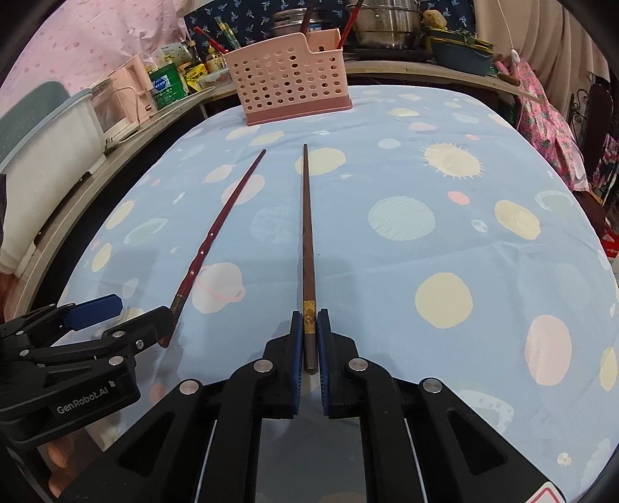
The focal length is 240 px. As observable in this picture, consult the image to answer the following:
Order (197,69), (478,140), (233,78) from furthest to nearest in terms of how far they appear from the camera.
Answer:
1. (197,69)
2. (233,78)
3. (478,140)

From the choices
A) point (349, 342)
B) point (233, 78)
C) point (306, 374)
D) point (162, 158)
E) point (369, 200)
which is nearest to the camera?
point (349, 342)

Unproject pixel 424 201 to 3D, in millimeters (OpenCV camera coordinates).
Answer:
(89, -46, 169)

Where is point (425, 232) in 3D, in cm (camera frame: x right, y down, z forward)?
(7.9, -1.9, 15.1)

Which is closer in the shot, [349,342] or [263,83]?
[349,342]

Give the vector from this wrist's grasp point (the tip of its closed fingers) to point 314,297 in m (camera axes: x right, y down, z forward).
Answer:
(0.001, -0.015, 0.006)

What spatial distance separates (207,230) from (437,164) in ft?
0.739

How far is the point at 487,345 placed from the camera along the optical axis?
97 mm

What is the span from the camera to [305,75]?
28.6cm

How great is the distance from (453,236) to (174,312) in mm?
201

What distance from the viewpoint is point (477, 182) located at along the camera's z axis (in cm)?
17.2

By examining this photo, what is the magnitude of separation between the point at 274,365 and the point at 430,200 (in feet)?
0.538

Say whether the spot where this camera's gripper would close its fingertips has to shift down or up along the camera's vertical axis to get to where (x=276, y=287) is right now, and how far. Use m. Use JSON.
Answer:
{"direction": "up", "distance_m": 0.019}

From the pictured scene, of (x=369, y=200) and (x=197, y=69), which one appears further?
(x=197, y=69)

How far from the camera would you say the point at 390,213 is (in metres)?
0.168

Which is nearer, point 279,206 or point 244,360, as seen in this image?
point 244,360

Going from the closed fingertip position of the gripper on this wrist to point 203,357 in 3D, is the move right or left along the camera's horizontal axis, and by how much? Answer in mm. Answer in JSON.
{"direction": "left", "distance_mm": 67}

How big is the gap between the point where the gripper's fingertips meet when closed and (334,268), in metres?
0.039

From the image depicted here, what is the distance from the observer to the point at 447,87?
512mm

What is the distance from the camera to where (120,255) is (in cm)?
21.7

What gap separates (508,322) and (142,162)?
24.47 inches

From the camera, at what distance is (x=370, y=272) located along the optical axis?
0.142m

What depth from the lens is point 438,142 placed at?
0.220 meters

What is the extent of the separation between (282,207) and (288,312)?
95 mm

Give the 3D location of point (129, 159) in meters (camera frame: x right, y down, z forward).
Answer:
(-0.356, -0.197, 0.337)

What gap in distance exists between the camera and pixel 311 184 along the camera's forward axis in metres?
0.208

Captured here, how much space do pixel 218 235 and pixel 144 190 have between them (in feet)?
0.790
